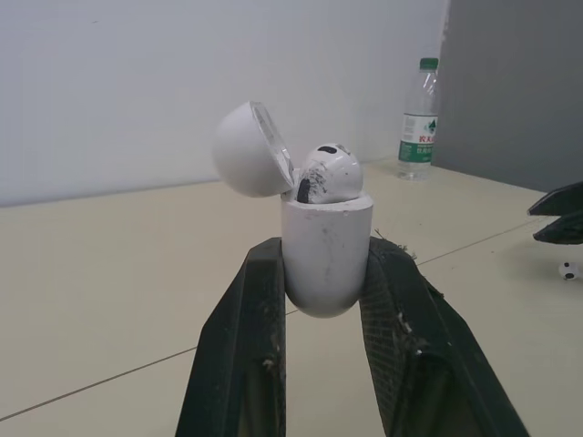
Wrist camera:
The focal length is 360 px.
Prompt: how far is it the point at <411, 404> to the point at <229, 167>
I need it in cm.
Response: about 5.7 cm

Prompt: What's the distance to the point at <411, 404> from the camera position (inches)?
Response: about 2.5 in

